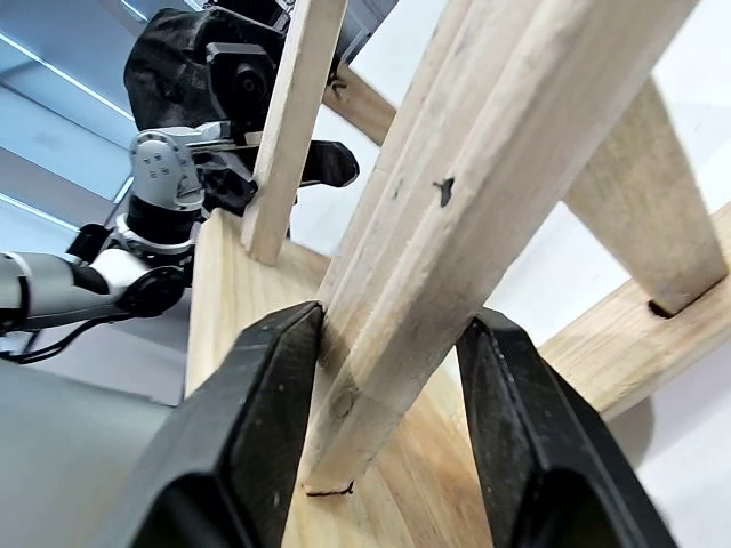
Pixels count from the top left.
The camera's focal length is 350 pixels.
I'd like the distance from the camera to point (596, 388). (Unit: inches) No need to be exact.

Roughly 5 in from the viewpoint.

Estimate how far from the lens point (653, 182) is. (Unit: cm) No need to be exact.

Approximately 10 cm.

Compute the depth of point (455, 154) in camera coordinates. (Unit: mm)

The camera is 69 mm from point (455, 154).

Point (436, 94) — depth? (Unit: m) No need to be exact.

Close to 0.08 m.

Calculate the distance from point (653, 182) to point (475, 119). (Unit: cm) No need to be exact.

It comes to 6 cm.

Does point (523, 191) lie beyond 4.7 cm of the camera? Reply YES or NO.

YES

